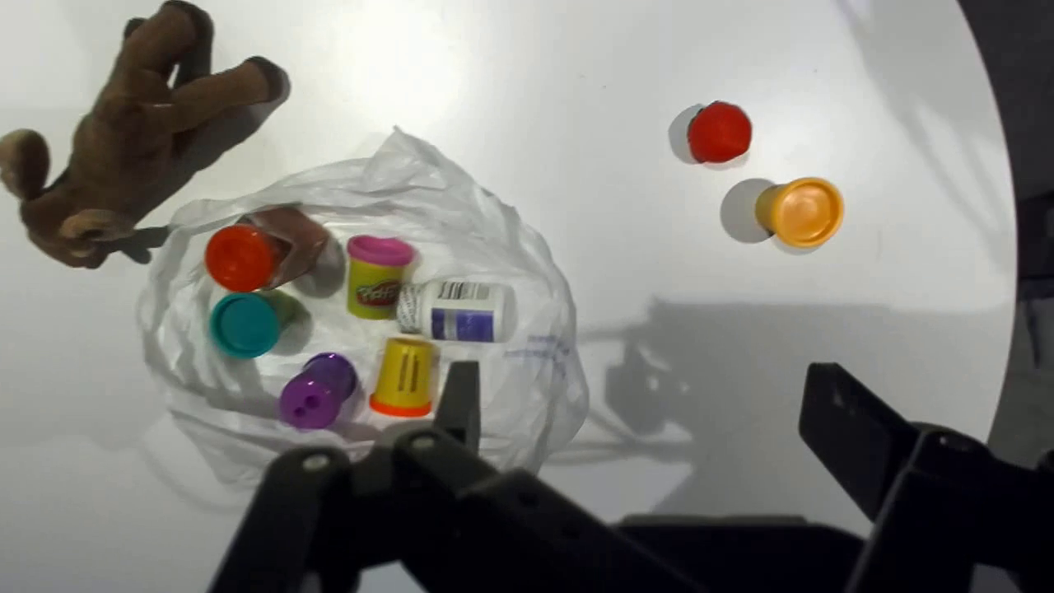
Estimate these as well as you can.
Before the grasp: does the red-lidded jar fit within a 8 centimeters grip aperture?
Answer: Yep
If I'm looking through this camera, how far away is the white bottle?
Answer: 45.5 centimeters
